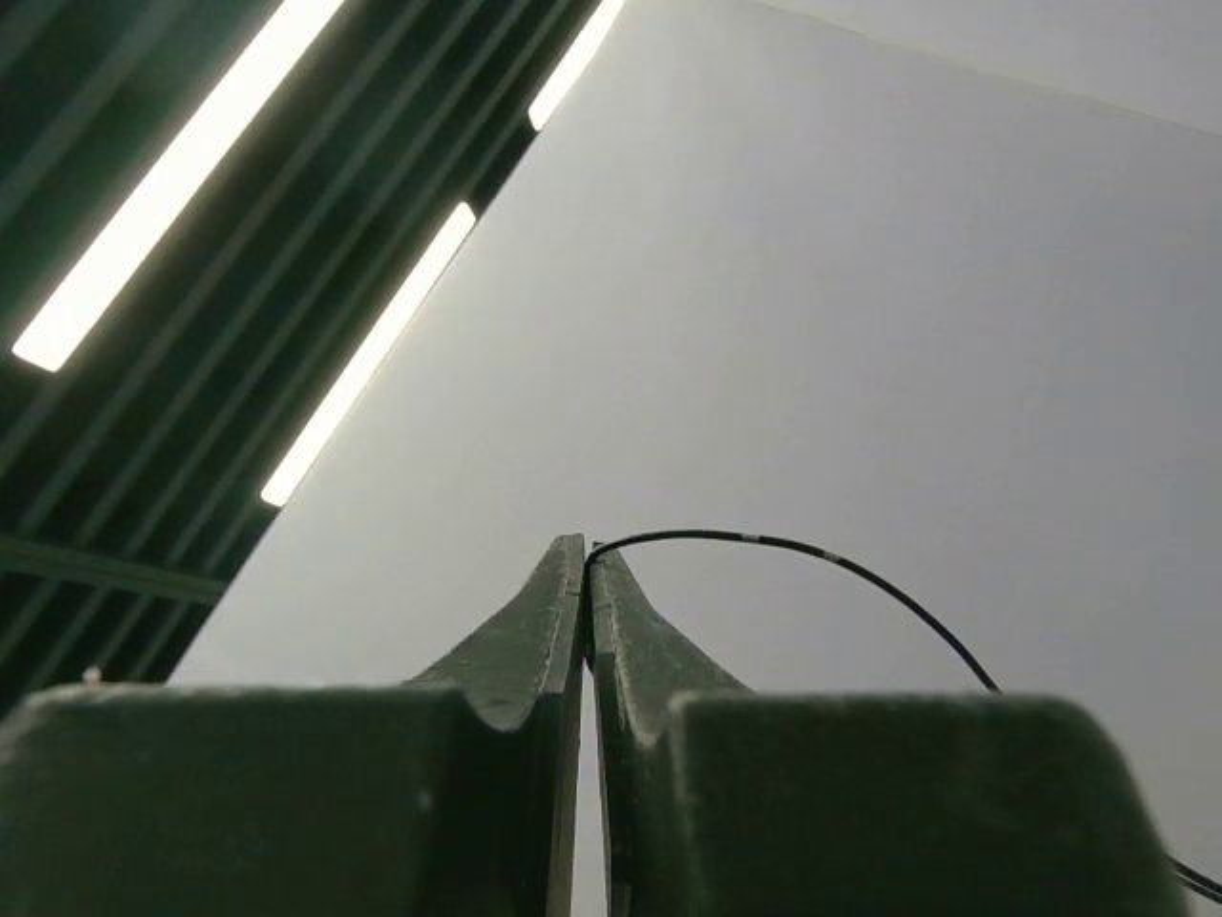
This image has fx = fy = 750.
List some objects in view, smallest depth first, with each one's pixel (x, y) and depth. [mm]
1. white ceiling light: [125, 243], 1631 mm
2. white ceiling light: [592, 35], 2872 mm

